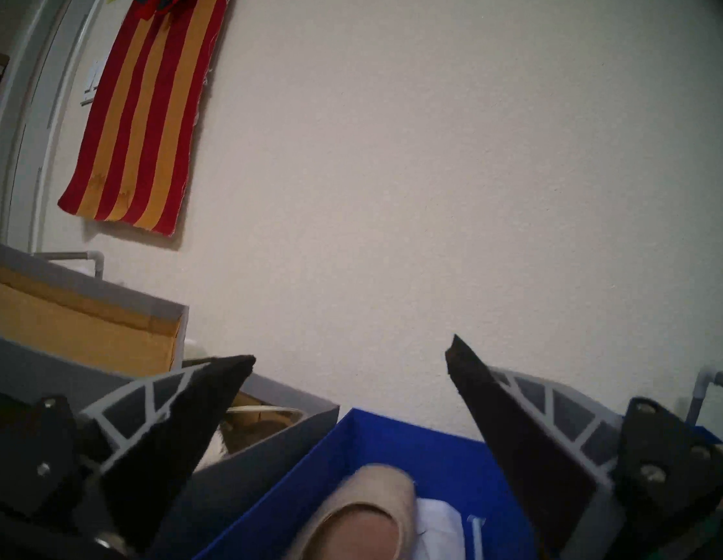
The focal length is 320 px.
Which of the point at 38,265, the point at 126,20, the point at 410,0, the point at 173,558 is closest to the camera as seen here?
the point at 173,558

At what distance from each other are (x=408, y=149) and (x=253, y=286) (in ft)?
0.899

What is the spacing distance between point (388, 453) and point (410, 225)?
245 mm

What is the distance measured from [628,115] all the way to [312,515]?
49.4 centimetres

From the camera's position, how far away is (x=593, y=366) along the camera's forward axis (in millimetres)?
308

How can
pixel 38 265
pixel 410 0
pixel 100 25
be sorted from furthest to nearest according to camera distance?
pixel 100 25 → pixel 410 0 → pixel 38 265

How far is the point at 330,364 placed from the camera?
0.402 m

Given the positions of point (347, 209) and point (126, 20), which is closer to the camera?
point (347, 209)

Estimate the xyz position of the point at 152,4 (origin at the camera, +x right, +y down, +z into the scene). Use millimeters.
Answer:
(-409, -546, 476)

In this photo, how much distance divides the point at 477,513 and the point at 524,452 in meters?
0.264

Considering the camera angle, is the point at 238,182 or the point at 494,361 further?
the point at 238,182

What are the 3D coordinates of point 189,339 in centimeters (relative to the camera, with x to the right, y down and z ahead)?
(-27.3, 9.5, 47.6)

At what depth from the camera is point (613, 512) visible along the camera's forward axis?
4.6 centimetres

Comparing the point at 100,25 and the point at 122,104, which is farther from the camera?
the point at 100,25

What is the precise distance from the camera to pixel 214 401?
8.9 cm

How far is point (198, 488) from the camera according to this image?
0.493 ft

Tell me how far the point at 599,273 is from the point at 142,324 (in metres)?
0.502

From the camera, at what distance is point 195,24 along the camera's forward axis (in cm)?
46.7

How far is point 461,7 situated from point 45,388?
0.559 metres

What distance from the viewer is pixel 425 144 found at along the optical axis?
360mm

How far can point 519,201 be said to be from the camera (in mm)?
330

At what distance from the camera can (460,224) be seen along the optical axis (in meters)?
0.350

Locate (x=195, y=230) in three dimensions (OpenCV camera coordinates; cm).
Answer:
(-26.0, -7.8, 47.2)
